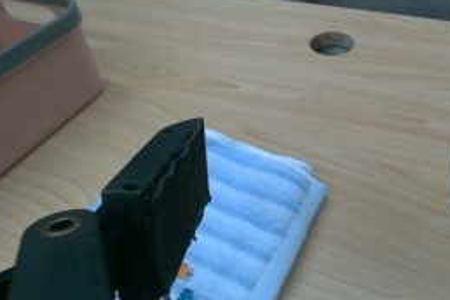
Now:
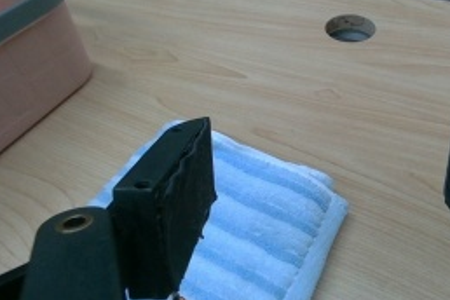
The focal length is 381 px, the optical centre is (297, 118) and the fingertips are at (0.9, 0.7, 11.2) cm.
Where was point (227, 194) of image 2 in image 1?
[222, 182]
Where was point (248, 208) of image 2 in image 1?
[240, 192]
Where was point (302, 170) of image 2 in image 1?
[287, 160]
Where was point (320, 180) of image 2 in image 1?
[302, 168]
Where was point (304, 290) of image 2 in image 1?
[288, 255]
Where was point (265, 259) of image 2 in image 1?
[255, 232]
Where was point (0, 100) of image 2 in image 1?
[26, 110]
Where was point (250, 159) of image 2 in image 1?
[242, 152]
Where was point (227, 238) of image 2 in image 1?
[222, 216]
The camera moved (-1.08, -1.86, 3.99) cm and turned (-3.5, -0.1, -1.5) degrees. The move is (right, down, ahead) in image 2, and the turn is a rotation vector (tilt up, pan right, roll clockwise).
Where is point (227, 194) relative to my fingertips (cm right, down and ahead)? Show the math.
Same point in image 1: (222, 182)
Lens distortion: small
Corrected for the turn = (222, 182) rotated by (3.5, 0.1, 1.5) degrees = (222, 156)
Shift in y = 156 - 194 = -38 px
Pixels from centre = 156 - 118 = 38 px
Depth = (focal length × move down - pixels from centre × move ahead) / shift = (381 × (-1.86) - 38 × 3.99) / (-38) = (-708.66 - 151.62) / (-38) = -860.28 / (-38) = 22.6 cm
Right of the camera = (x - centre x) × depth / focal length = (227 - 297) × 22.6 / 381 = -4.2 cm
Down from the camera = (y - centre y) × depth / focal length = (194 - 118) × 22.6 / 381 = 4.5 cm
Offset = (right, down, depth) - fingertips = (-4.2, 4.5, 22.6) - (0.9, 0.7, 11.2) = (-5.1, 3.8, 11.4) cm
Between the fingers? no
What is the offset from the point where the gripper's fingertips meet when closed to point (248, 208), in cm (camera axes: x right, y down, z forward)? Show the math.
Same point in image 1: (240, 192)
Lens distortion: small
Corrected for the turn = (240, 192) rotated by (3.5, 0.1, 1.5) degrees = (240, 167)
Shift in y = 167 - 208 = -41 px
Pixels from centre = 167 - 118 = 49 px
Depth = (focal length × move down - pixels from centre × move ahead) / shift = (381 × (-1.86) - 49 × 3.99) / (-41) = (-708.66 - 195.51) / (-41) = -904.17 / (-41) = 22.1 cm
Right of the camera = (x - centre x) × depth / focal length = (248 - 297) × 22.1 / 381 = -2.8 cm
Down from the camera = (y - centre y) × depth / focal length = (208 - 118) × 22.1 / 381 = 5.2 cm
Offset = (right, down, depth) - fingertips = (-2.8, 5.2, 22.1) - (0.9, 0.7, 11.2) = (-3.7, 4.5, 10.9) cm
Between the fingers? no
